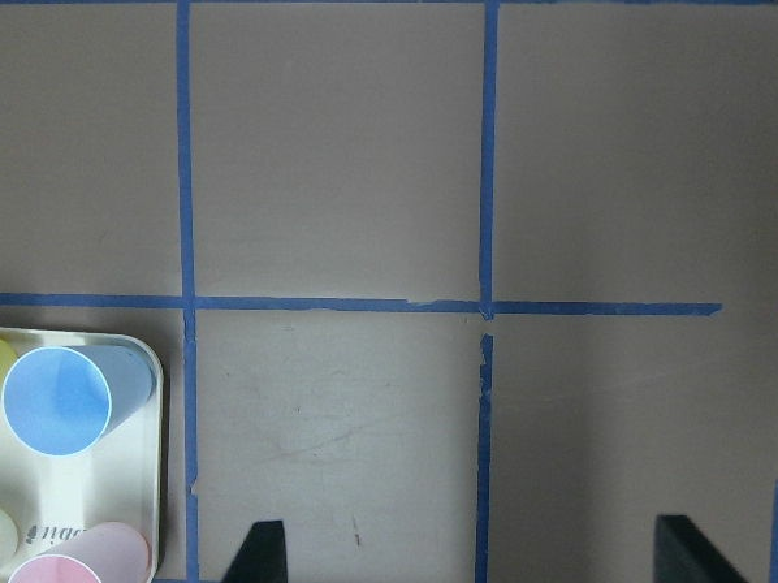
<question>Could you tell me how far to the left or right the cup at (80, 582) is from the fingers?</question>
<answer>28.2cm left</answer>
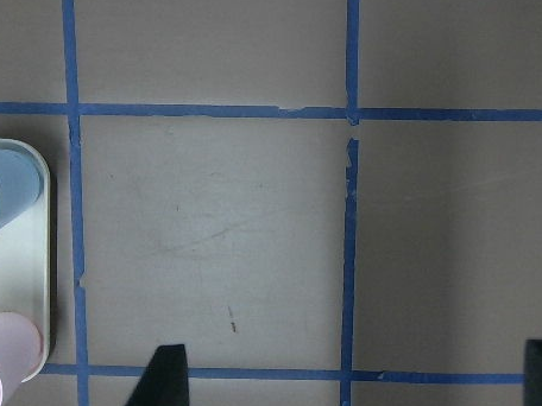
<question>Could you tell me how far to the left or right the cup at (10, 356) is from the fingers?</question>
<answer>25.4cm left</answer>
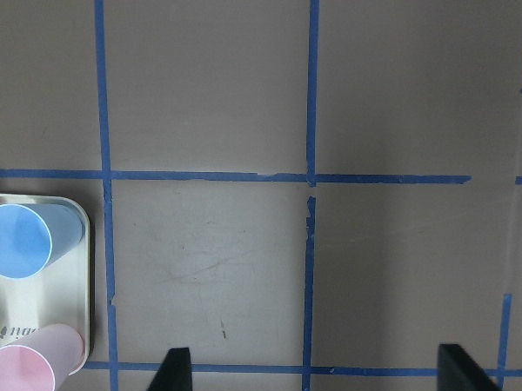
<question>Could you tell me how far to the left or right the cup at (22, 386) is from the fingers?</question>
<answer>30.2cm left</answer>
